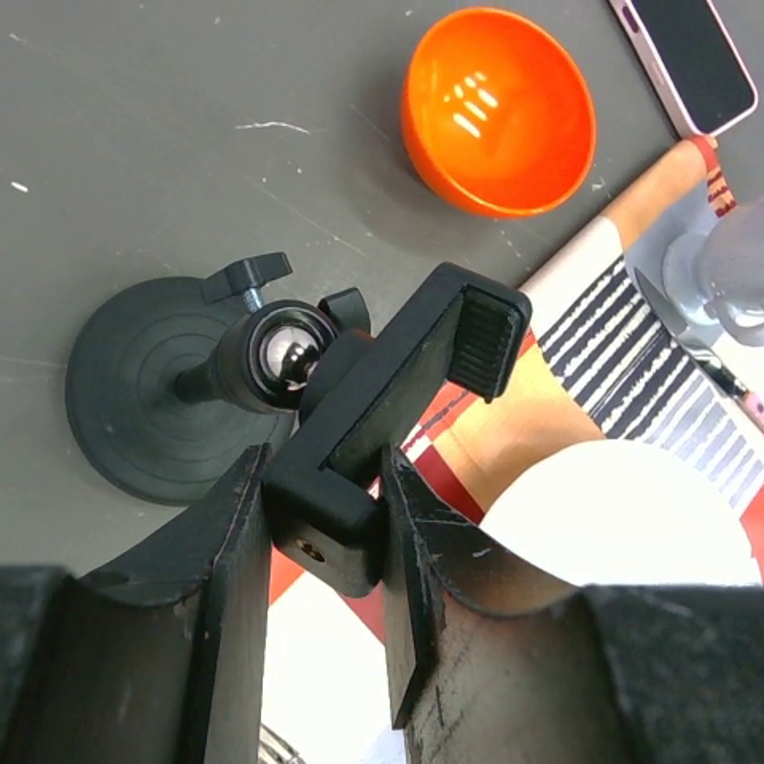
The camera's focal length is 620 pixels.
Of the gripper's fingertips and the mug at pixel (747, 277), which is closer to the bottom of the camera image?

The gripper's fingertips.

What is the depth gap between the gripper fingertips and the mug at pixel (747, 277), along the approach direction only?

19.5 centimetres.

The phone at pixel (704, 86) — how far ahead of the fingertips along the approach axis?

35.7 centimetres.

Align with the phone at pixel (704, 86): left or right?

Right.

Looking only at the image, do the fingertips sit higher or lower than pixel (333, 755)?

Higher.

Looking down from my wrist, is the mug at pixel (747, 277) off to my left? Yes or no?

No.

